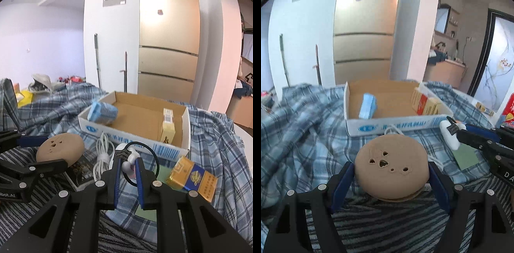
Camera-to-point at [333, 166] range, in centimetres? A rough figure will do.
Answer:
15 cm
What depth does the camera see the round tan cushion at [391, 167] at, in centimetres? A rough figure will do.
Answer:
11 cm
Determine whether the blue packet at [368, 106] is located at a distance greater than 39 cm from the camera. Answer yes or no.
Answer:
no
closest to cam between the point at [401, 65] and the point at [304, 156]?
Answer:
the point at [304, 156]
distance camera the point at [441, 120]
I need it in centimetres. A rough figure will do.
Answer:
25 cm
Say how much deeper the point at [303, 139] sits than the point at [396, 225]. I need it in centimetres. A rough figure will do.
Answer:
10 cm
